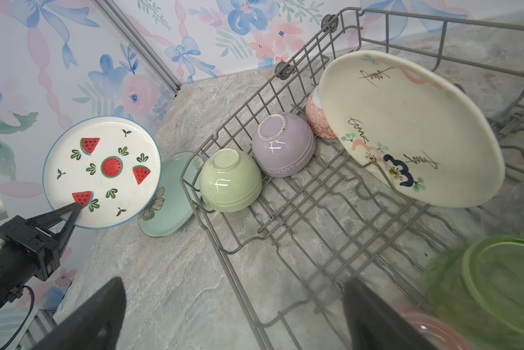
For horizontal centring in the image, the cream plate seen at (403, 120) has to move to the left.
the depth move for the cream plate seen at (403, 120) to reach the pink bowl seen at (317, 120), relative to the camera, is farther
Horizontal move in the image needed to bring the green bowl seen at (230, 176) to the cream plate seen at (403, 120): right.
The depth of the green bowl seen at (230, 176) relative to the cream plate seen at (403, 120), from the camera's perspective: farther.
If the pink bowl seen at (317, 120) were picked up and set down at the cream plate seen at (403, 120), it would have traveled across the image to the right.
For the cream plate seen at (403, 120) versus the green bowl seen at (230, 176) in the camera frame, the vertical direction is up.
Along the image's vertical axis, the pink bowl seen at (317, 120) is displaced from the green bowl seen at (230, 176) in this direction: up.
